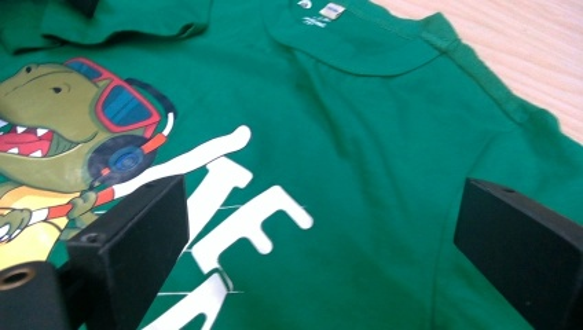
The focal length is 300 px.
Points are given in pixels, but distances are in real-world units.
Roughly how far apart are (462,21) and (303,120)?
14.5cm

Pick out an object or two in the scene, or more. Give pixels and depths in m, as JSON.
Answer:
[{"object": "collar", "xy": [358, 47], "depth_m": 0.184}, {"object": "white lettering", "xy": [253, 206], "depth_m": 0.134}]

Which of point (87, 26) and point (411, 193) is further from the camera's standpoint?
point (87, 26)

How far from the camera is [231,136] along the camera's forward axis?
15.3 cm

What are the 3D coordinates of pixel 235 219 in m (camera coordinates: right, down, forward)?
(-0.024, 0.024, 0.131)

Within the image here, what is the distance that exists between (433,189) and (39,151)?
0.193 m

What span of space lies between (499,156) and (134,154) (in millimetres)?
182

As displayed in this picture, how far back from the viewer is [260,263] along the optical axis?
12.2cm

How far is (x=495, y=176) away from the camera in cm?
14.2

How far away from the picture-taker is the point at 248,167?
5.66 inches

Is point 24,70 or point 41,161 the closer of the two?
point 41,161

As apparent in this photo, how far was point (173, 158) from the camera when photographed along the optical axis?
14.6cm

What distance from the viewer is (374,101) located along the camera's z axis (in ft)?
0.536

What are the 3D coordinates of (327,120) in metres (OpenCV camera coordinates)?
(0.019, -0.024, 0.158)

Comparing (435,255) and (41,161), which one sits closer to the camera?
(435,255)

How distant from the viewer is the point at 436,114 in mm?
159

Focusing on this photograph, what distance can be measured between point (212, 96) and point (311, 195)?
80mm

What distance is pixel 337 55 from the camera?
181mm
